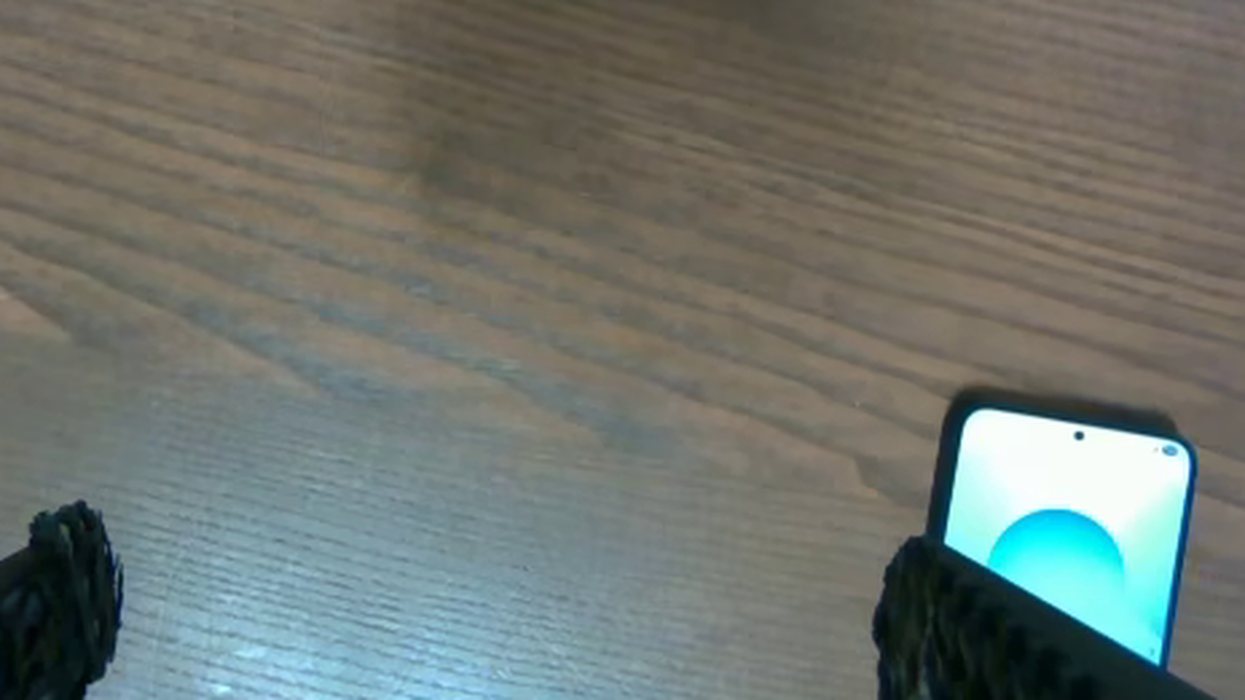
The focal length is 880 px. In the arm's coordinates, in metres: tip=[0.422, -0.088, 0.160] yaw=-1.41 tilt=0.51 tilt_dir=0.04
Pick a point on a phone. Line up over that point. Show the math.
Phone: at (1066, 473)
Where the gripper would land: (455, 426)
Error right in the picture ≈ 0.185 m
Error up in the picture ≈ -0.012 m
Picture right, in the arm's axes = (cos(yaw), sin(yaw)) = (cos(-1.41), sin(-1.41)) = (0.160, -0.987)
Picture up, in the arm's axes = (-sin(yaw), cos(yaw)) = (0.987, 0.160)
Move = error right × picture right + error up × picture up = 0.185 × (0.160, -0.987) + (-0.012) × (0.987, 0.160) = (0.018, -0.185) m
Goal = tip + move = (0.422, -0.088) + (0.018, -0.185) = (0.440, -0.273) m
Length of the move = √(0.018² + (-0.185)²) = 0.186 m
Lined up already (within 0.02 m)? 0.186 ≥ 0.02, so no
